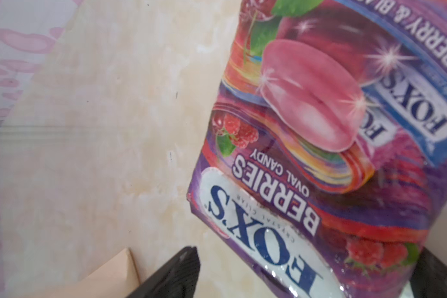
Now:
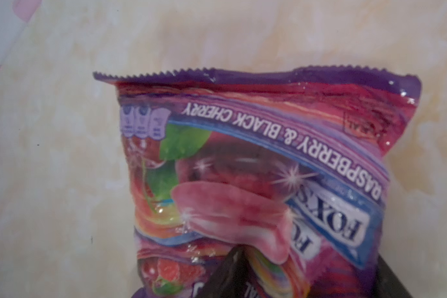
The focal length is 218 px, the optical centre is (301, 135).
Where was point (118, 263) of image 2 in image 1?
[194, 118]
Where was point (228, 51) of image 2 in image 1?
out of view
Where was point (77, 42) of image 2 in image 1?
out of view
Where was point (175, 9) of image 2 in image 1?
out of view
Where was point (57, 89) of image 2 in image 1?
out of view
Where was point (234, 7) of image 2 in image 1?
out of view
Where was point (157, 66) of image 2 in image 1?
out of view
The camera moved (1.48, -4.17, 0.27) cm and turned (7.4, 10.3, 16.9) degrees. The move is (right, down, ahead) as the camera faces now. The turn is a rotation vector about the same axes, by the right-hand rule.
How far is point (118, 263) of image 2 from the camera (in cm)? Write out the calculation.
Same point in image 1: (194, 118)
Lens distortion: small, but non-square pixels can throw off triangulation
Depth by eye: about 14.0 cm
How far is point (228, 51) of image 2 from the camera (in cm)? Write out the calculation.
Same point in image 1: out of view, so can't triangulate
Depth by eye: about 11.3 cm
